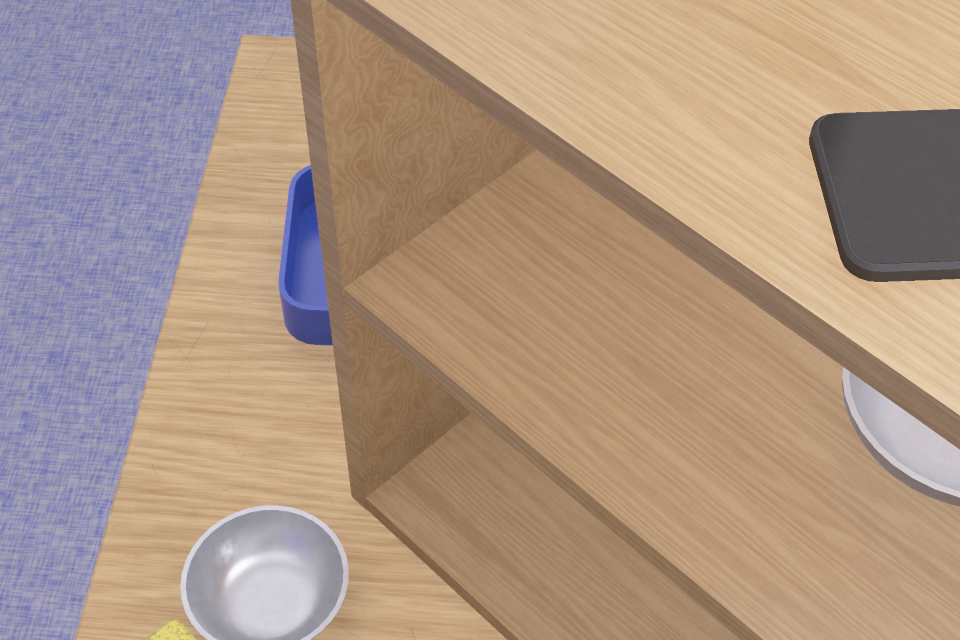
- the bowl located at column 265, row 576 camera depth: 84.5 cm
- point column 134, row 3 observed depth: 215.4 cm
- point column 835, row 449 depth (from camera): 65.4 cm
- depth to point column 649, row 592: 82.9 cm
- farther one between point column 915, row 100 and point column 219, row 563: point column 219, row 563
